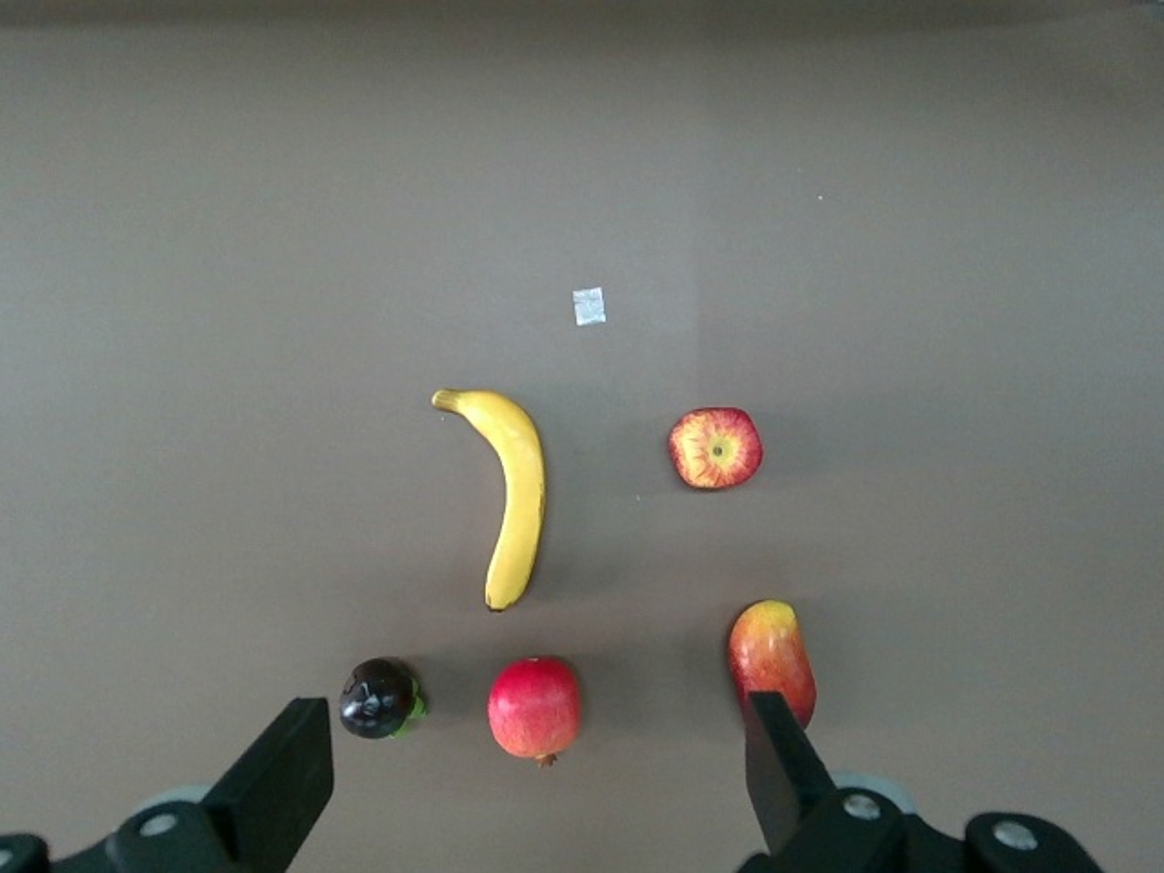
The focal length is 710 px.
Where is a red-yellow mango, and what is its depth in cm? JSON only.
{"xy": [770, 659], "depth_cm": 56.1}
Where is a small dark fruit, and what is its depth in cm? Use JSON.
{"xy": [377, 697], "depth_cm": 56.9}
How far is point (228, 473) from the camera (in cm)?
60.6
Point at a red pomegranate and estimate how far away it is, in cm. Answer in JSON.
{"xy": [537, 704], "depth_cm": 55.6}
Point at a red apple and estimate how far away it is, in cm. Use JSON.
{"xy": [713, 448], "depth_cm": 54.9}
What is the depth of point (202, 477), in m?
0.607
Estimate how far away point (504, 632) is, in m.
0.614
